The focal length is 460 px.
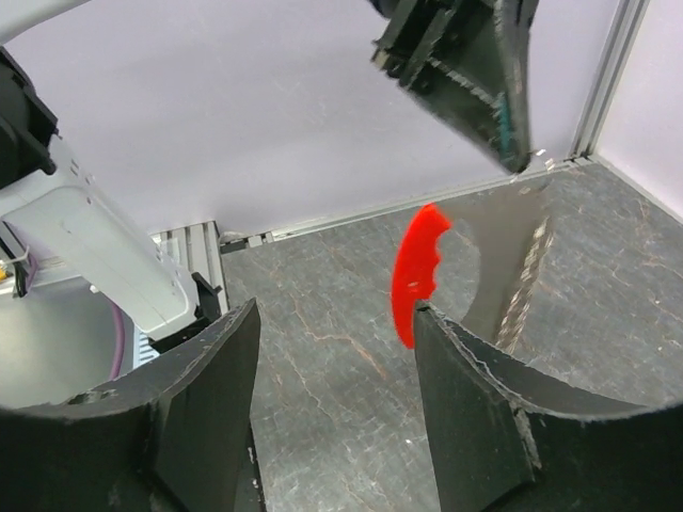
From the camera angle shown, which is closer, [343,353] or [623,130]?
[343,353]

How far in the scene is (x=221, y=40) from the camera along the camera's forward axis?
59.7 centimetres

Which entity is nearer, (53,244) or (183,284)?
(53,244)

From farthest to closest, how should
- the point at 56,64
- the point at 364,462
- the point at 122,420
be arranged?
1. the point at 56,64
2. the point at 364,462
3. the point at 122,420

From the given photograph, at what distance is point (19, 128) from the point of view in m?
0.285

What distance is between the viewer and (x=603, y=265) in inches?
26.06

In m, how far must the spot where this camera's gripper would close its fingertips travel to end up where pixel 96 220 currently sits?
0.272

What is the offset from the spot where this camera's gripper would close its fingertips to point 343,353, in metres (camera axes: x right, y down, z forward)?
(0.004, 0.106, 0.431)

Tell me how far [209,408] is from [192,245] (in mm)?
679

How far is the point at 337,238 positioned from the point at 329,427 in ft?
1.023

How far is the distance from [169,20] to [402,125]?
0.379 metres

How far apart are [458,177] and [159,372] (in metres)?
0.848

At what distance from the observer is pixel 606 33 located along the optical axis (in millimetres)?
758

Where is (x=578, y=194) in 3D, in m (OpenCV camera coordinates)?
(0.402, -0.104, 0.779)

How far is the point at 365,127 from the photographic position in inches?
29.42

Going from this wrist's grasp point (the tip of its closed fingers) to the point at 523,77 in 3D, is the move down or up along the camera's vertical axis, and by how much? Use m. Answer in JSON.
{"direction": "up", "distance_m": 0.114}

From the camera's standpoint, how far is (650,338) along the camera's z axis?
0.569 m

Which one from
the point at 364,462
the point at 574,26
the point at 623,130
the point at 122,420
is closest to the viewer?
the point at 122,420

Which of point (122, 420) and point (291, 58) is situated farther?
point (291, 58)

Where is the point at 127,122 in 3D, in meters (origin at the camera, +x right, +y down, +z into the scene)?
(-0.294, -0.184, 0.632)

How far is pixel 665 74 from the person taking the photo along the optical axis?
716 millimetres

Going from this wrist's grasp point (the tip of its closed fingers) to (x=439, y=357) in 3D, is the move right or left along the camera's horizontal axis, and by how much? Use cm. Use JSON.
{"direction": "right", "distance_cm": 2.6}

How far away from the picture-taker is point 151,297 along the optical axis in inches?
16.02

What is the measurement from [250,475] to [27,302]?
17.43 inches

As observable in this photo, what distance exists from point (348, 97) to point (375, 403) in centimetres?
44.7

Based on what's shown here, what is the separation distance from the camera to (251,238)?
77.3cm

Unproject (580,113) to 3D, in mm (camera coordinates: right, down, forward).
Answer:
(446, -266, 860)
